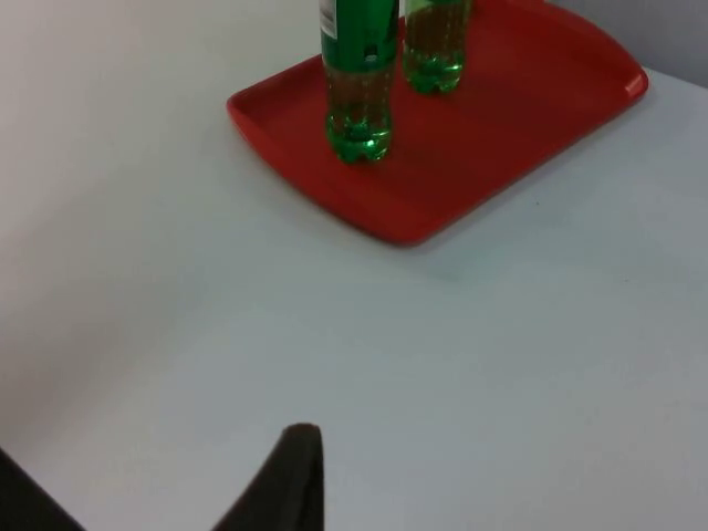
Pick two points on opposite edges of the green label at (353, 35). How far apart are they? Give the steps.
Actual span ≈ 5.7 cm
Endpoints: (322, 35), (396, 35)
Span in pixels = 396 - 322 = 74 px
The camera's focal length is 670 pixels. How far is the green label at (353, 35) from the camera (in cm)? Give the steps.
Depth = focal length · actual span / span in pixels = 670 · 5.7 / 74 = 51.6 cm
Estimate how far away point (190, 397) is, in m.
0.450
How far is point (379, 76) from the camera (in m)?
0.543
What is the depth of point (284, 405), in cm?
44.5
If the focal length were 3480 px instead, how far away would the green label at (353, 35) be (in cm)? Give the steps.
Depth = focal length · actual span / span in pixels = 3480 · 5.7 / 74 = 268.1 cm
